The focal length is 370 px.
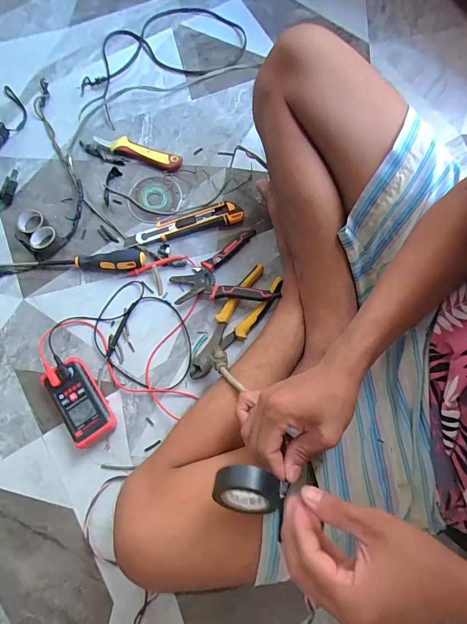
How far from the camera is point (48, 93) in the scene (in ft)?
2.23

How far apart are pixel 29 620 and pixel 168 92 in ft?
2.75

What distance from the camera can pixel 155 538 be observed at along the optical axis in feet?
1.14

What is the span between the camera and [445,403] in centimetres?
35.7

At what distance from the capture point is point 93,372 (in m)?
0.55

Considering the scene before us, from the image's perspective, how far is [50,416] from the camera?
53.3 cm

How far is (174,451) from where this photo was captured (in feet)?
1.37

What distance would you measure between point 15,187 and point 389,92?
1.927 feet

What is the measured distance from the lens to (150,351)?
1.839 feet

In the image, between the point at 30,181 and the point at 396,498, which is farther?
the point at 30,181

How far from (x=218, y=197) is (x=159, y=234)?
0.400 ft

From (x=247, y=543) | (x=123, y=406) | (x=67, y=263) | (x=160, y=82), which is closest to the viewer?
(x=247, y=543)

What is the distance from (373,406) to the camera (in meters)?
0.40

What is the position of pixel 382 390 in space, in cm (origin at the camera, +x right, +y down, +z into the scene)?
(16.5, 8.7, 40.5)

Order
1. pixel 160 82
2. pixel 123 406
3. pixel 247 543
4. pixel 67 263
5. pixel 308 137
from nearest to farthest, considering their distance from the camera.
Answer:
1. pixel 247 543
2. pixel 308 137
3. pixel 123 406
4. pixel 67 263
5. pixel 160 82

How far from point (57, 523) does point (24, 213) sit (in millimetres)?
485

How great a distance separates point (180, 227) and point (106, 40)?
0.44 meters

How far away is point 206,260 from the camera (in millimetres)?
590

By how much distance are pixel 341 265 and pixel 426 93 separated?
1.556 feet

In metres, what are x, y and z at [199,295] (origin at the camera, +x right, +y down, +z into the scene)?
(-0.053, -0.026, 0.575)

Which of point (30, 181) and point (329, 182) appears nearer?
point (329, 182)

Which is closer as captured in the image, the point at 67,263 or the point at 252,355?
the point at 252,355

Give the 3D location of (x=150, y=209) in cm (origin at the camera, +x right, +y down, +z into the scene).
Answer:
(-14.2, -17.5, 62.5)
